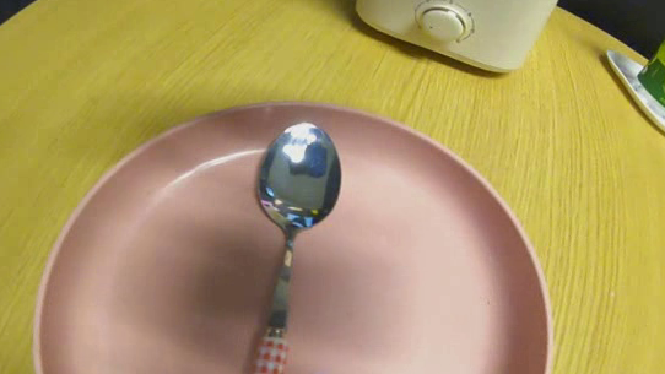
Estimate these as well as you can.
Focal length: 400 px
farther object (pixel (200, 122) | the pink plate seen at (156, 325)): pixel (200, 122)
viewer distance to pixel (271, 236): 171 mm
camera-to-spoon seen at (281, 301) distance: 151 mm
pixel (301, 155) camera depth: 183 mm
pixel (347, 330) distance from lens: 151 mm
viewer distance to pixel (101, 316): 135 mm
